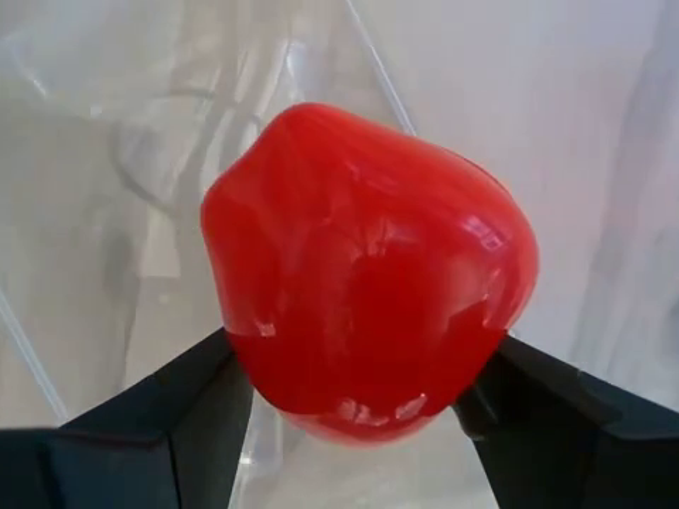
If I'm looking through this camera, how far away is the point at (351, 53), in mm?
Roughly 123 millimeters from the viewpoint.
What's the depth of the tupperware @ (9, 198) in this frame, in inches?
That's 5.3 inches.
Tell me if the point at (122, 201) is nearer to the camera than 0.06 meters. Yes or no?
No.
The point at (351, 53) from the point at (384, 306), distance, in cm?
It comes to 8.2 centimeters.
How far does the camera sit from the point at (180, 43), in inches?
Around 4.9 inches.
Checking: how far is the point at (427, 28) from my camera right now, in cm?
About 12.1 centimeters.
